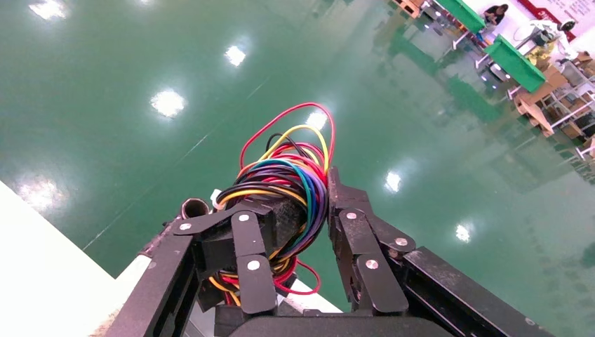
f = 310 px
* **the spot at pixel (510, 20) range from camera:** 16.5 feet
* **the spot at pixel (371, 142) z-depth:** 7.5 feet
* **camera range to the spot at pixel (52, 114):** 4.1 feet
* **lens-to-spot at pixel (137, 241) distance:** 3.7 feet
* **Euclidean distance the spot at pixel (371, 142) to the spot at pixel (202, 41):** 4.4 feet
